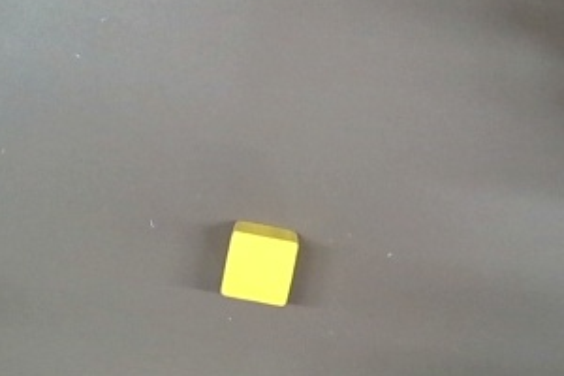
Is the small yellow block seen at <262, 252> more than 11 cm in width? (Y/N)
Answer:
N
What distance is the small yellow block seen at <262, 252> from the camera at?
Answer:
I'd say 53.5 cm.
